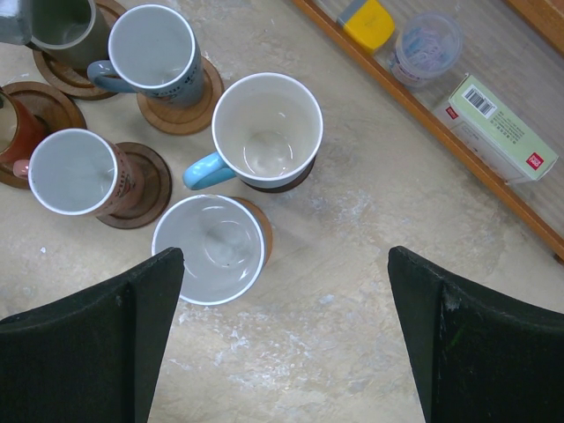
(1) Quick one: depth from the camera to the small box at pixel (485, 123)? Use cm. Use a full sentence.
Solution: Along the camera's viewing axis, the small box at pixel (485, 123) is 31.8cm out.
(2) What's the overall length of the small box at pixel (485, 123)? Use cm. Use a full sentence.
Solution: The length of the small box at pixel (485, 123) is about 11.3cm.
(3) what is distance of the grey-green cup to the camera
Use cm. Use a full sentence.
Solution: The distance from the camera to the grey-green cup is 34.6cm.
